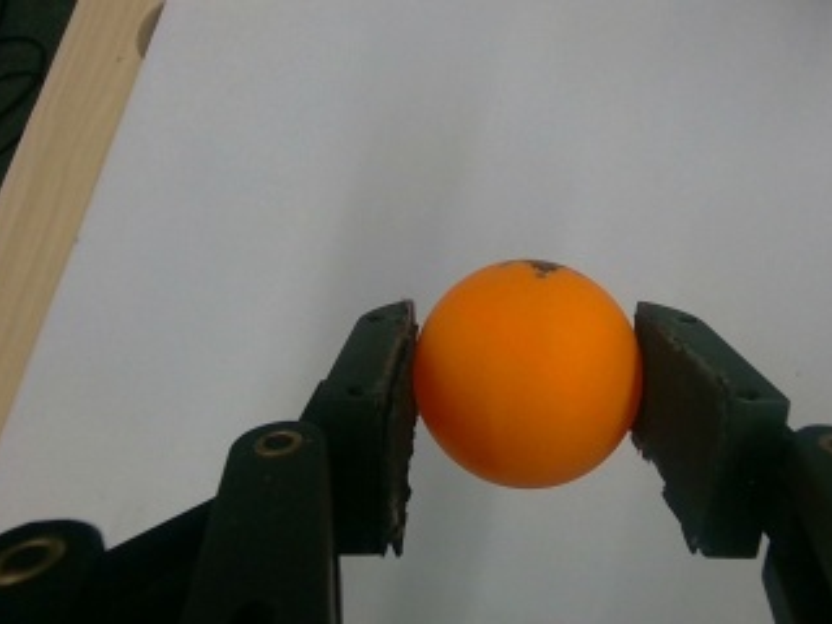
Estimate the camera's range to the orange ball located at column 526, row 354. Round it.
approximately 8 cm
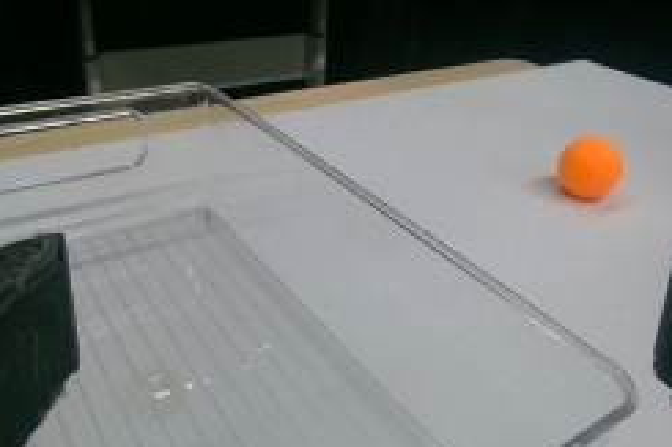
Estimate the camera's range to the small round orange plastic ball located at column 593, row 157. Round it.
approximately 39 cm
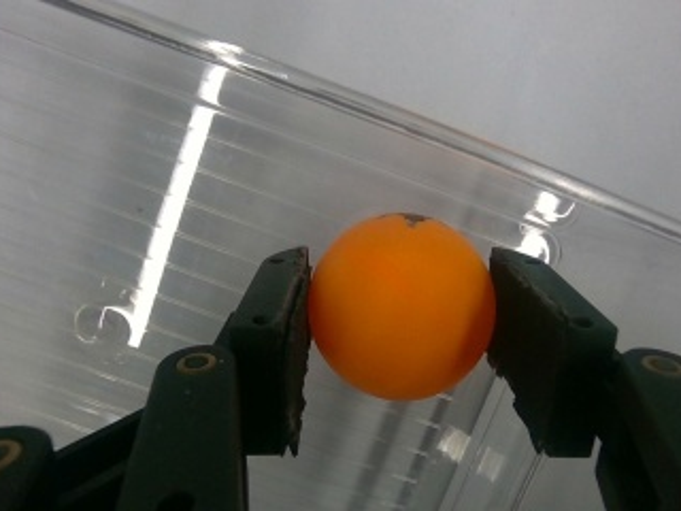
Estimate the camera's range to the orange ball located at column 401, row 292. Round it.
approximately 8 cm
